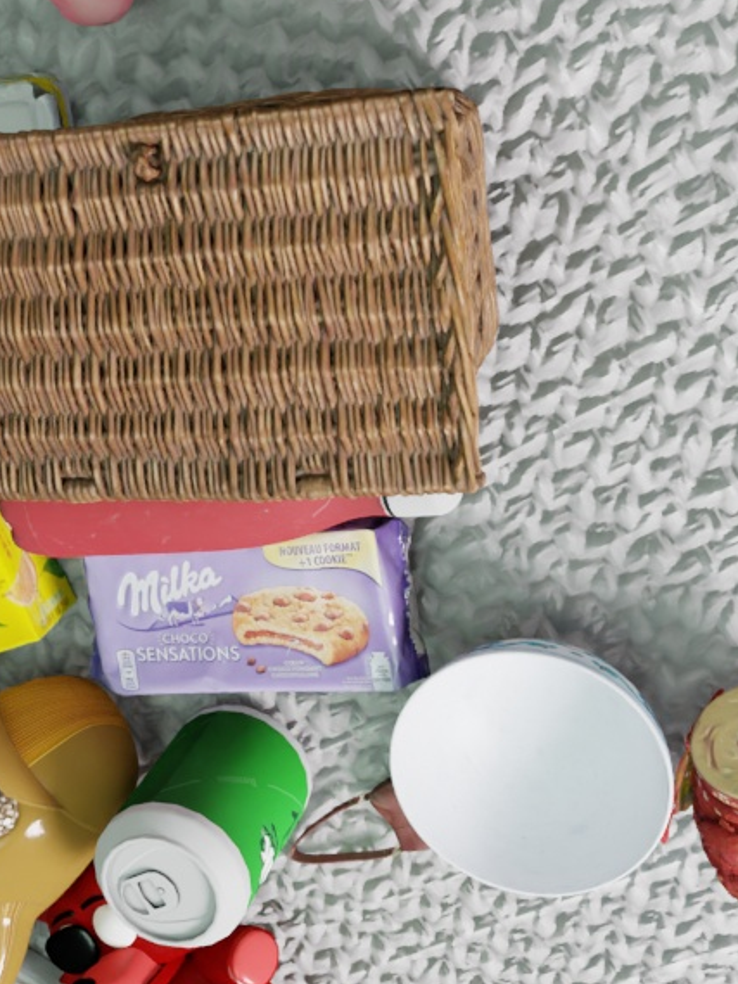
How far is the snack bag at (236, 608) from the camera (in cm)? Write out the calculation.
Edge pixels: (93, 643), (410, 603)
True size ~ 17.5 cm
Size in the image = sqrt((410 - 93)**2 + (643 - 603)**2) = 320 px
Focal length ~ 1590 px
Depth = focal length * true size / size in the image = 1590 * 17.5 / 320 = 87.0 cm
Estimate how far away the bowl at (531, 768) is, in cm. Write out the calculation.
Edge pixels: (388, 768), (675, 768)
True size ~ 15.1 cm
Size in the image = 675 - 388 = 287 px
Depth = focal length * true size / size in the image = 1590 * 15.1 / 287 = 83.7 cm
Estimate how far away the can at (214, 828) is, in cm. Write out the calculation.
Edge pixels: (251, 708), (113, 946)
True size ~ 15.5 cm
Size in the image = sqrt((251 - 113)**2 + (946 - 708)**2) = 275 px
Depth = focal length * true size / size in the image = 1590 * 15.5 / 275 = 89.6 cm
